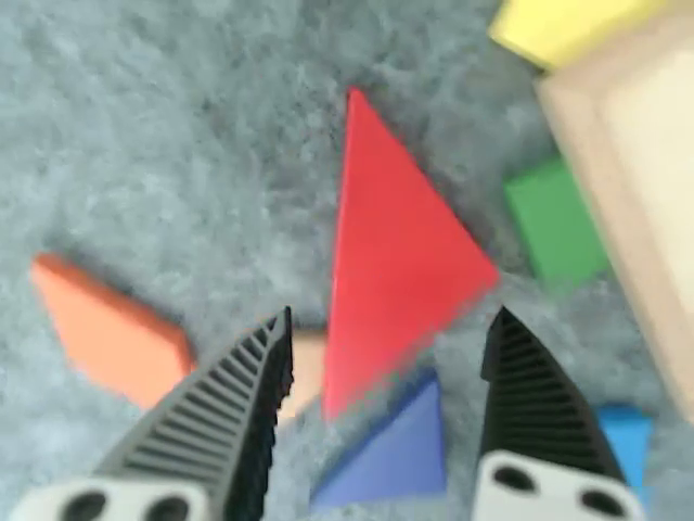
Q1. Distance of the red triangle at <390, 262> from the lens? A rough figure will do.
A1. Approx. 139 millimeters.

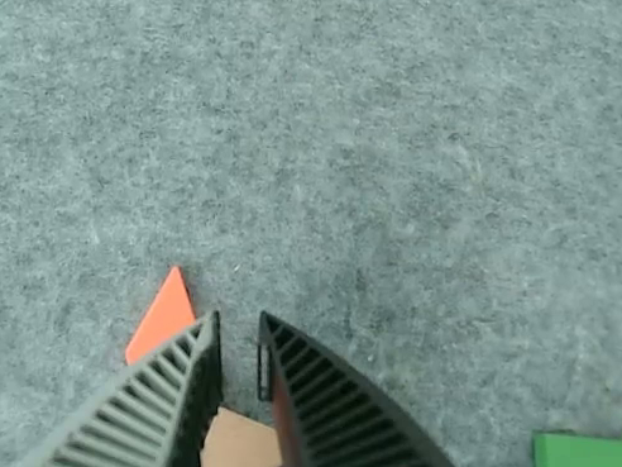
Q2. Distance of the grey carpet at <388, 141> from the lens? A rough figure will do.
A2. Approx. 243 millimeters.

